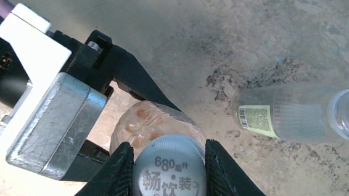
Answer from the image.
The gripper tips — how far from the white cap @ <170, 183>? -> about 1.1 cm
